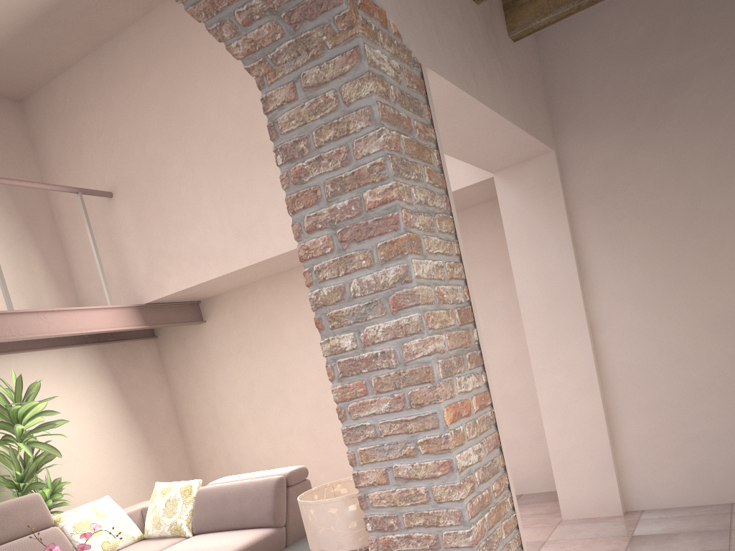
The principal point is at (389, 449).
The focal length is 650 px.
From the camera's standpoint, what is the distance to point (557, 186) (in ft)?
12.6

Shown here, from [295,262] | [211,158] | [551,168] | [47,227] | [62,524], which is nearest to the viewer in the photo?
[551,168]

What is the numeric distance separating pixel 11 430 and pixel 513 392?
370 centimetres

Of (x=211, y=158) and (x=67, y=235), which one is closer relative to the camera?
(x=211, y=158)

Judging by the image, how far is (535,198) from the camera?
3.90 m

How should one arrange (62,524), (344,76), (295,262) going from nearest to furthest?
(344,76)
(62,524)
(295,262)

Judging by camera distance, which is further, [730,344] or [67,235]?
[67,235]

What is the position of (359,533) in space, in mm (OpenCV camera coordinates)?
(-112, 312, 2413)

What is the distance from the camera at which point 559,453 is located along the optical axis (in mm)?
4191

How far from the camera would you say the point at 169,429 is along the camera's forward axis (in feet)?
21.9

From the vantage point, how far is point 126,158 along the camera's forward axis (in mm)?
5416

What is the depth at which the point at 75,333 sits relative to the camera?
5075mm

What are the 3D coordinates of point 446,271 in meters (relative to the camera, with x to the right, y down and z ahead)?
(0.19, -0.60, 2.19)

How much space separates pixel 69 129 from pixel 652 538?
5714 mm

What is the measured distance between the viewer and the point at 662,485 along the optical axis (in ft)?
13.2

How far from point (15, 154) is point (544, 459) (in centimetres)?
528

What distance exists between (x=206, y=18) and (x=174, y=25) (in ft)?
12.4

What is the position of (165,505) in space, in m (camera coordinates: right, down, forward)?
(-1.64, 0.41, 4.77)

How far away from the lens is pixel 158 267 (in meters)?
5.52

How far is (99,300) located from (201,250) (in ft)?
4.42

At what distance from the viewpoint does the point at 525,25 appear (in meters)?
3.20

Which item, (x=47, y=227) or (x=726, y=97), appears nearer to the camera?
(x=726, y=97)

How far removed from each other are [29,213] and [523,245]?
4474 mm
